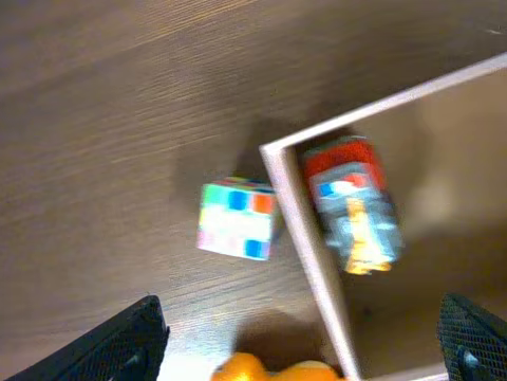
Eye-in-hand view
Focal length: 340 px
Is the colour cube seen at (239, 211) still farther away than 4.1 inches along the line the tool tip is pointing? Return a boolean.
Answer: true
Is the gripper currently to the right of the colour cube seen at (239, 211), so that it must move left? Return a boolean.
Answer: true
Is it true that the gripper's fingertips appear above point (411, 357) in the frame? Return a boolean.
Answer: true
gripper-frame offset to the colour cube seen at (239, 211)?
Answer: left: 2.1 inches, then down: 2.5 inches, then forward: 6.8 inches
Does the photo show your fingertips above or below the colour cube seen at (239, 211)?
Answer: below
